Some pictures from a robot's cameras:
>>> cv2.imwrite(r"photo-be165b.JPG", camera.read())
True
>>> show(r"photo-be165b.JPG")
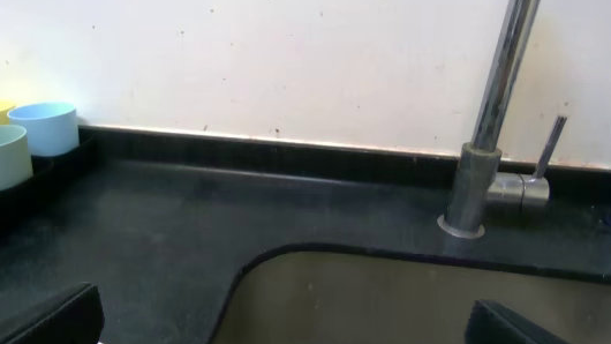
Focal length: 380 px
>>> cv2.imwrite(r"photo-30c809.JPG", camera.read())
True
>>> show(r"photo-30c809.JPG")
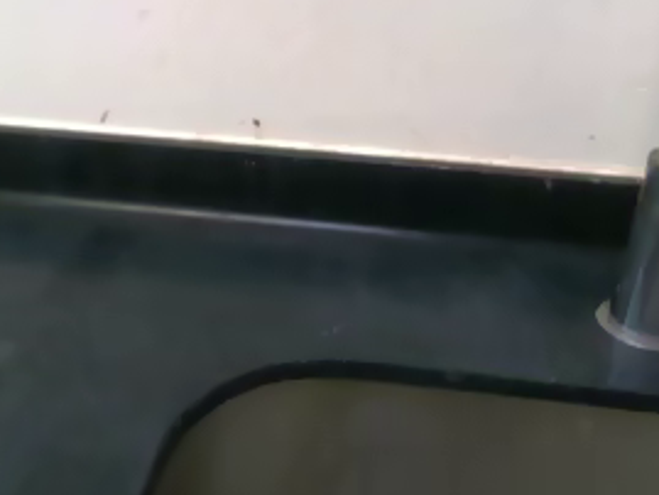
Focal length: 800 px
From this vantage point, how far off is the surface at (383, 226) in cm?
50.1
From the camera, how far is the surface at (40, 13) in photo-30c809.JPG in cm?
47.6
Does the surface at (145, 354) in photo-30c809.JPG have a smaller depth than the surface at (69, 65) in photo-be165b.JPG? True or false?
True
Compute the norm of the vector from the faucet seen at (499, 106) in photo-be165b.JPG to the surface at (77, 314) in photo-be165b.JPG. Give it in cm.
36.6
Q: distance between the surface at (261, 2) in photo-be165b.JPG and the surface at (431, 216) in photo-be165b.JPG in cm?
31.2
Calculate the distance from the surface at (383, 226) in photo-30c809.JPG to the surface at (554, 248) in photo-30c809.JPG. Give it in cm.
10.3
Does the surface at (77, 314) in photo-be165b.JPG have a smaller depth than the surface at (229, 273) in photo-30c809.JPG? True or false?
True
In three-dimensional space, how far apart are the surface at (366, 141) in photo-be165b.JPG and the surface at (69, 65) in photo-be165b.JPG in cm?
40.9
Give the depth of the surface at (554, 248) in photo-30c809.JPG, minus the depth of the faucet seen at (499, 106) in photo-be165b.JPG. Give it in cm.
14.0
